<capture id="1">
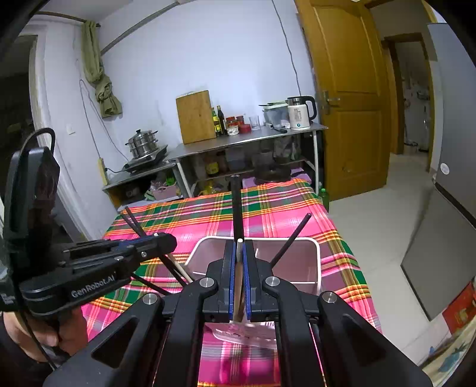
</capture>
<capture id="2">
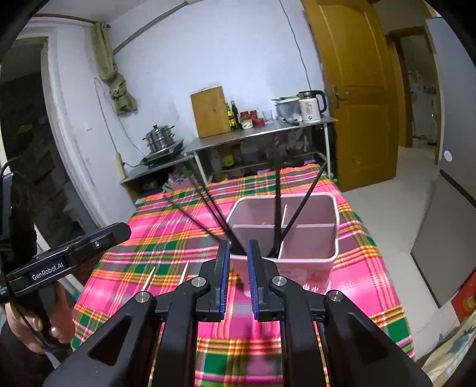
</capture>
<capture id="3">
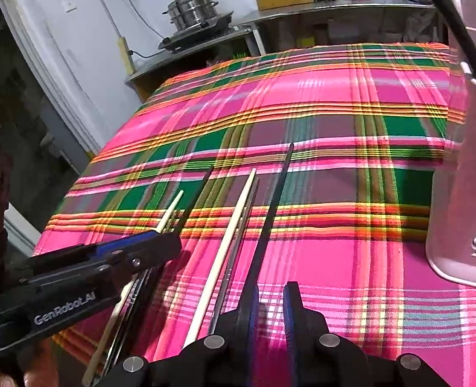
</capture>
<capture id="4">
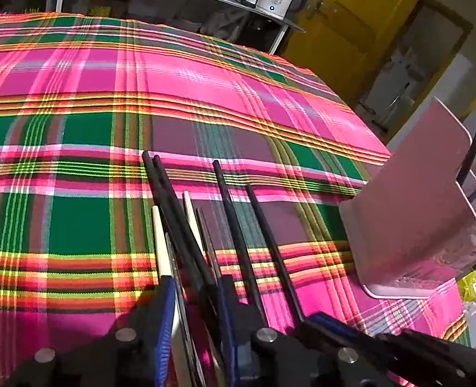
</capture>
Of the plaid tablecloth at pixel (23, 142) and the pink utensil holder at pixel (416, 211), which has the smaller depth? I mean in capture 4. The plaid tablecloth.
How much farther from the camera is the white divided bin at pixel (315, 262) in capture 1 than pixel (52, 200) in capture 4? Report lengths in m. 0.050 meters.
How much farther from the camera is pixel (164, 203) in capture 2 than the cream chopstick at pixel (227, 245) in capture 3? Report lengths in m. 0.500 meters.
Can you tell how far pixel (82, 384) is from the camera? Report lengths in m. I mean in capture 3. 0.141 meters.
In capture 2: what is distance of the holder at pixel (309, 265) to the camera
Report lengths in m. 0.195 meters.
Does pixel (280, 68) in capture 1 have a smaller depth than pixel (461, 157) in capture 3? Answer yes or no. No.
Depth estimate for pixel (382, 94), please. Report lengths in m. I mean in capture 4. 3.164 meters.
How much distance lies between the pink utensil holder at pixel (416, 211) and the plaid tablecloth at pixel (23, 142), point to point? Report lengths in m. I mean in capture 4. 0.276 meters.
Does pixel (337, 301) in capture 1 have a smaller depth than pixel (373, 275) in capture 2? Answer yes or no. Yes.
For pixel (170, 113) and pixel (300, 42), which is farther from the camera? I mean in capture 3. Pixel (300, 42).
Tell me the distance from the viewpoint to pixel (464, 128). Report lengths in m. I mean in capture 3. 0.067 meters.
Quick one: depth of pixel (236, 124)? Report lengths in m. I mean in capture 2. 1.545 meters.
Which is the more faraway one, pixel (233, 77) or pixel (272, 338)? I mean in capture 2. Pixel (233, 77).
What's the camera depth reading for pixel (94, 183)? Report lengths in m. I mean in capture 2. 1.101 meters.
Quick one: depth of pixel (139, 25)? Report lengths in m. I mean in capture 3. 1.291 meters.
